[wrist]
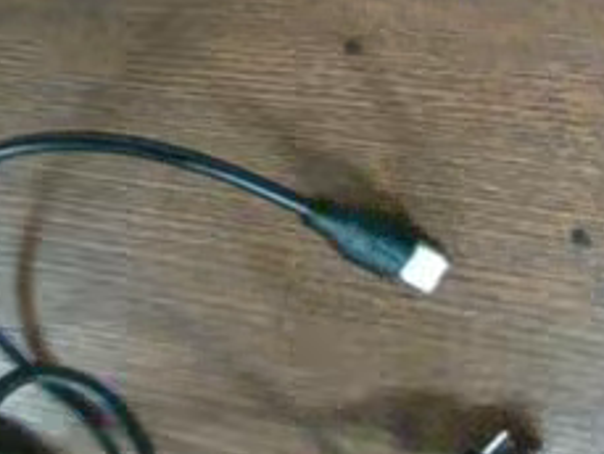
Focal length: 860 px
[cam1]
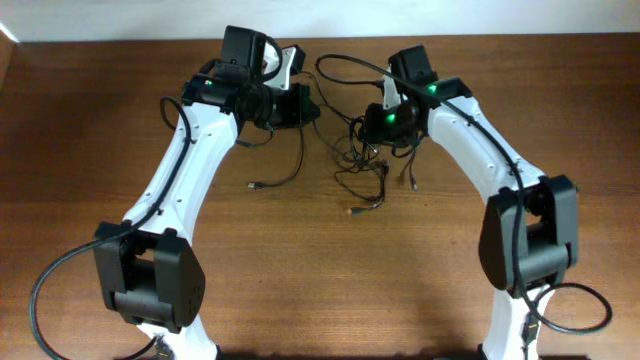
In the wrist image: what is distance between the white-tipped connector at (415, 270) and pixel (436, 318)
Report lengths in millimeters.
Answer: 10mm
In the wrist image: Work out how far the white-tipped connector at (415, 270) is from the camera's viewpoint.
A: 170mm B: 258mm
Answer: A: 170mm
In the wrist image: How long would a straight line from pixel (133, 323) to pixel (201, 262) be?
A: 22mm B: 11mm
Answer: A: 22mm
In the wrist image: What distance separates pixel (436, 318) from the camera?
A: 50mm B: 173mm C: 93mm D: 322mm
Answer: B: 173mm
